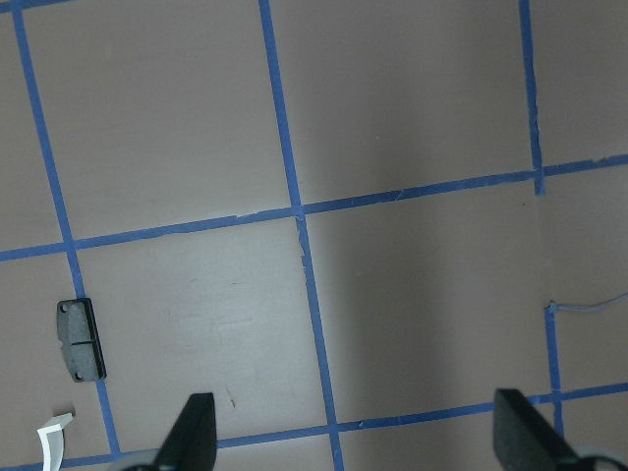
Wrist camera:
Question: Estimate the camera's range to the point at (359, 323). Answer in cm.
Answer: 47.7

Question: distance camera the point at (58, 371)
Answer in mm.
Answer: 490

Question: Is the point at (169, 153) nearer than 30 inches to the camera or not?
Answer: Yep

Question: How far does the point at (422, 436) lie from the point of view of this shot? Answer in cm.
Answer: 49.3

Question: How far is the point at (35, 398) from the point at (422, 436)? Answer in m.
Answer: 0.422

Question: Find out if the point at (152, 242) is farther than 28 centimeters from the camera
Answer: Yep

